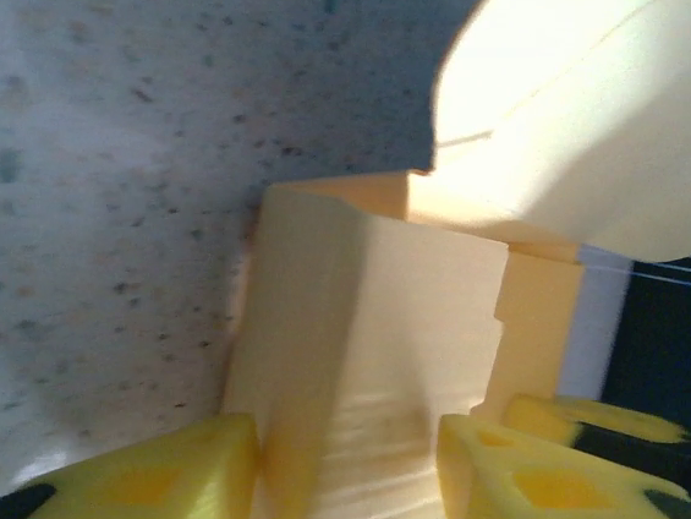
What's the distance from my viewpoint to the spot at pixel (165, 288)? Approx. 0.102 meters
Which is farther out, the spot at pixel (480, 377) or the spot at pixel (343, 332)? The spot at pixel (480, 377)
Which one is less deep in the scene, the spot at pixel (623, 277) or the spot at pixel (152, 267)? The spot at pixel (152, 267)
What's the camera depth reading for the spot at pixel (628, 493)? Approx. 0.061 meters
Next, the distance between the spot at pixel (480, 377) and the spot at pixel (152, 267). Approx. 0.074 meters
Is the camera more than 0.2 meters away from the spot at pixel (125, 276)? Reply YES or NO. NO
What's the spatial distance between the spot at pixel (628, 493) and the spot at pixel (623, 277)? Approx. 0.642 meters
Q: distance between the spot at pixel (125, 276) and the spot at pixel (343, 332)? Approx. 0.047 meters
